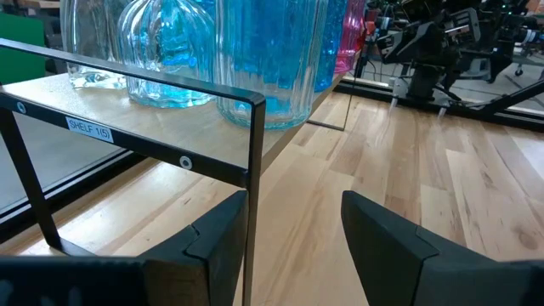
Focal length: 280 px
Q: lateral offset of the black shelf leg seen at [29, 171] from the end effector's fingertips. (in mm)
Left: 197mm
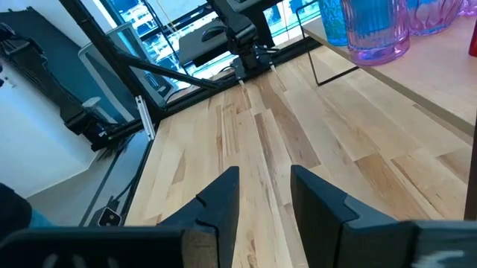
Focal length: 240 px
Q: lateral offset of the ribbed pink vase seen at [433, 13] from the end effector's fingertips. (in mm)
Right: 193mm
